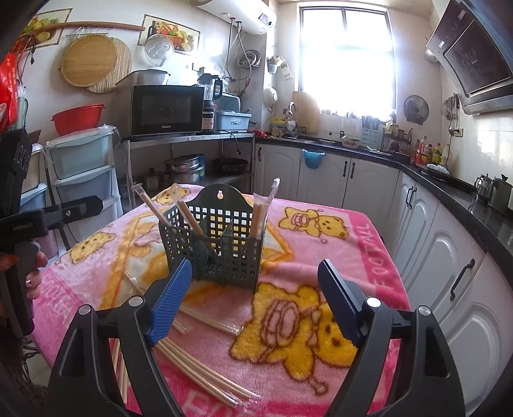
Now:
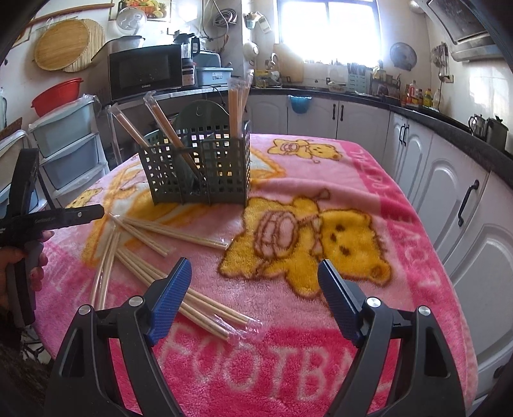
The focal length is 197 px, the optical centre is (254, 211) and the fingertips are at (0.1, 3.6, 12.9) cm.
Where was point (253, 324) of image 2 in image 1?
[255, 398]
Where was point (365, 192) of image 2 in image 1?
[364, 281]
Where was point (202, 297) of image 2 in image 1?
[216, 374]
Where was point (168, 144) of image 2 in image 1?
[188, 230]
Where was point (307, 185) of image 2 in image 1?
[313, 273]
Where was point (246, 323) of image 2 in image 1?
[249, 397]
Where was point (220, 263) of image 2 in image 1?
[231, 347]
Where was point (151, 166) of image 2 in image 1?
[170, 242]
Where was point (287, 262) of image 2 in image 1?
[286, 351]
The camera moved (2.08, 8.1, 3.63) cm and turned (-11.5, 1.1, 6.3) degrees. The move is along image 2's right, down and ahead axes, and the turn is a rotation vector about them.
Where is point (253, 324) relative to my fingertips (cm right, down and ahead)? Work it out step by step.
Same point in image 1: (255, 398)
Lens distortion: too large to triangulate
Estimated depth ≈ 15.6 cm
Right of the camera ≈ -0.1 cm
Down from the camera ≈ 10.2 cm
Offset = (right, down, depth) - fingertips = (-0.1, 10.2, 15.6) - (0.1, 3.6, 12.9) = (-0.2, 6.6, 2.7) cm
Between the fingers? no
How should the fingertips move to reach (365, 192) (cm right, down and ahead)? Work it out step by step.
Same point in image 1: (364, 281)
Lens distortion: too large to triangulate
Estimated depth ≈ 30.4 cm
Right of the camera ≈ 19.4 cm
Down from the camera ≈ -3.2 cm
Offset = (right, down, depth) - fingertips = (19.4, -3.2, 30.4) - (0.1, 3.6, 12.9) = (19.3, -6.8, 17.5) cm
Between the fingers? no
